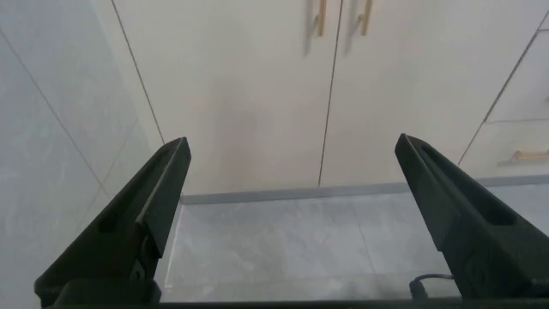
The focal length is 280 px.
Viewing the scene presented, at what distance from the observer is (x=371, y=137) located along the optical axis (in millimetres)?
705

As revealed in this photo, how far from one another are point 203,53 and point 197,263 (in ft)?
1.759

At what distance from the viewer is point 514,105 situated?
2.034 ft

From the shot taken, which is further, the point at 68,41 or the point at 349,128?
the point at 349,128

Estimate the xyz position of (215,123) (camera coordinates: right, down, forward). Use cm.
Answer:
(-12.8, -7.9, 62.6)

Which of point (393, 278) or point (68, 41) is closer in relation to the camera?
point (68, 41)

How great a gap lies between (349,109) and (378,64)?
0.377 feet

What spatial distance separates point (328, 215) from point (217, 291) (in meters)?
0.379

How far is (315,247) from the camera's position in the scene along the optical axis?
2.581 ft

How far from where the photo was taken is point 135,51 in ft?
1.551

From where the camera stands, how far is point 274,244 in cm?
79.3

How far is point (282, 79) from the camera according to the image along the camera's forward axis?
563 millimetres

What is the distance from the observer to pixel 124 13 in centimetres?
43.0

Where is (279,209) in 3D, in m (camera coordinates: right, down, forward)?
(0.018, 0.155, 0.865)

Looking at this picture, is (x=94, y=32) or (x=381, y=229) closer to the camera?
(x=94, y=32)

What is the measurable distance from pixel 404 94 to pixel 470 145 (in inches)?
10.96

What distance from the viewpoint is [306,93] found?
593 millimetres

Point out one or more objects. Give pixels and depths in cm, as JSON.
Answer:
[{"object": "grey floor", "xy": [299, 240], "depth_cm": 80.0}]
